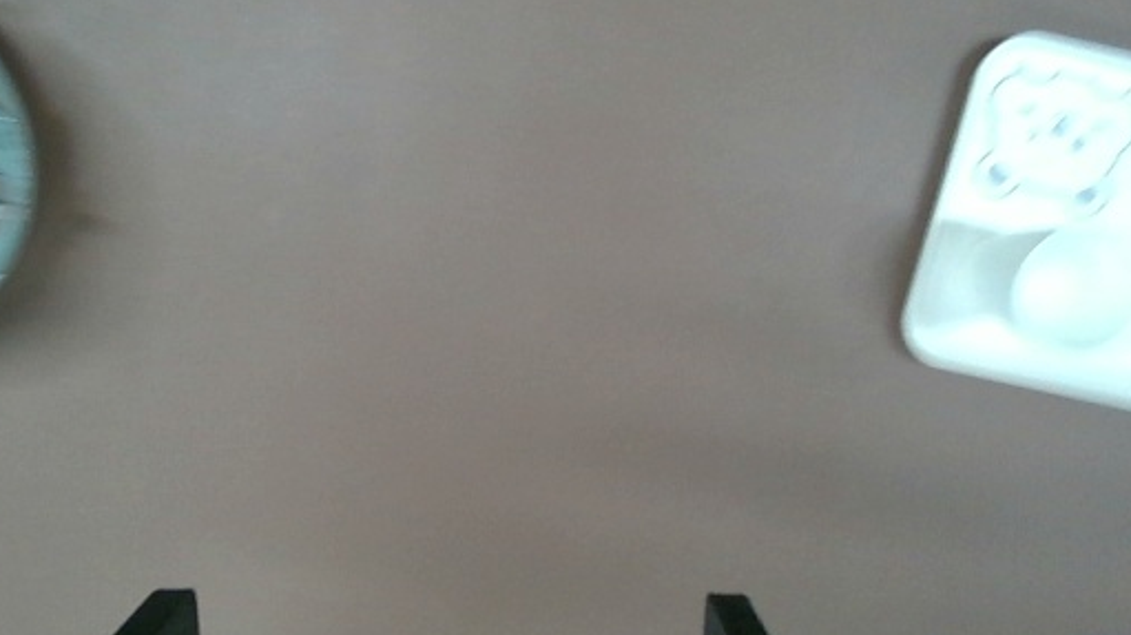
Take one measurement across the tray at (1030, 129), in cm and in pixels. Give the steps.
Physical span: about 22.8 cm
Edge pixels: (1048, 390), (1123, 51)
Apparent span = sqrt((1123 - 1048)^2 + (390 - 51)^2) = 347 px
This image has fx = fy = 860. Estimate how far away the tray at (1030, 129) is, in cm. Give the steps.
Distance from the camera = focal length * physical span / apparent span = 860 * 22.8 / 347 = 56.5 cm
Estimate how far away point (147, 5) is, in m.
0.56
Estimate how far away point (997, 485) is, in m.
0.61
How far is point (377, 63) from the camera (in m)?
0.56
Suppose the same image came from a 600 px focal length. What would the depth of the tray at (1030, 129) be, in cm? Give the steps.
Distance from the camera = focal length * physical span / apparent span = 600 * 22.8 / 347 = 39.4 cm
